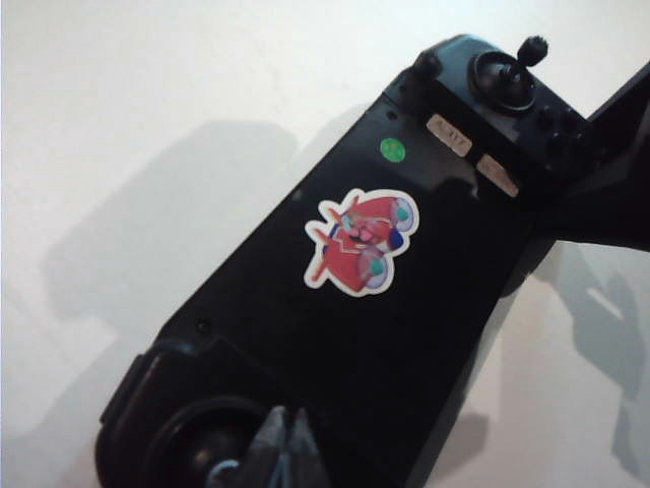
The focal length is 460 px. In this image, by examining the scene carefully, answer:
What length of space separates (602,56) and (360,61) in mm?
184

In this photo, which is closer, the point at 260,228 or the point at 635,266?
the point at 260,228

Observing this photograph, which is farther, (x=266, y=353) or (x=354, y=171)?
(x=354, y=171)

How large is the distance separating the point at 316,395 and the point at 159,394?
0.136 ft

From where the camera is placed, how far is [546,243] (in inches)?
8.44

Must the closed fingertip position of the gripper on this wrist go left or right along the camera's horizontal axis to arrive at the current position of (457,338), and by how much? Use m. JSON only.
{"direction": "right", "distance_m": 0.050}

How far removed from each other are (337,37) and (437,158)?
8.5 centimetres

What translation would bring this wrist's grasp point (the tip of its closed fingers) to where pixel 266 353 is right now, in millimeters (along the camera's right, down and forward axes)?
(-10, -8, 34)

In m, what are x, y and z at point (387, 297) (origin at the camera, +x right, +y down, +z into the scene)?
(0.017, 0.017, 0.149)

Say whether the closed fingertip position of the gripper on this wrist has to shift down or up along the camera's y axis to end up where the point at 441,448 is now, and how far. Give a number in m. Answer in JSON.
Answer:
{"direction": "down", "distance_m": 0.036}

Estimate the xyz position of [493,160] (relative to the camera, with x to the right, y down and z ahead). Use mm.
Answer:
(64, -34, 185)

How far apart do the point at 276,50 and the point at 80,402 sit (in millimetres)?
155

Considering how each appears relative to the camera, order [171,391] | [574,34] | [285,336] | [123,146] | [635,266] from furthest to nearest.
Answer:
[574,34]
[635,266]
[123,146]
[285,336]
[171,391]

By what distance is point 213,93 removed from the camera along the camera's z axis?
183 mm

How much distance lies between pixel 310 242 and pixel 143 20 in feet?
0.377

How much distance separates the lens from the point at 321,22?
0.713 ft

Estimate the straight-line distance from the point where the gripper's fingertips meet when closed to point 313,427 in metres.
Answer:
0.032

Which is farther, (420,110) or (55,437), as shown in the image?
(420,110)

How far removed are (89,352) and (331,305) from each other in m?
0.073

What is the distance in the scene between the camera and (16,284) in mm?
136

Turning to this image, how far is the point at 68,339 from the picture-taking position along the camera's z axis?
136mm

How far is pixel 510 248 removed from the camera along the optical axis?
17.3cm

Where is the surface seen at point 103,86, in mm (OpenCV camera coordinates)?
(-83, -57, 166)

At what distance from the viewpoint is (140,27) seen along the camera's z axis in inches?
7.10

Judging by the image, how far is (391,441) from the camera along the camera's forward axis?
0.432 ft

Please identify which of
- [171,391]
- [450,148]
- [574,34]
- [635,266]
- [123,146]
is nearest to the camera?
[171,391]

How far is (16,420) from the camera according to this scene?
0.411ft
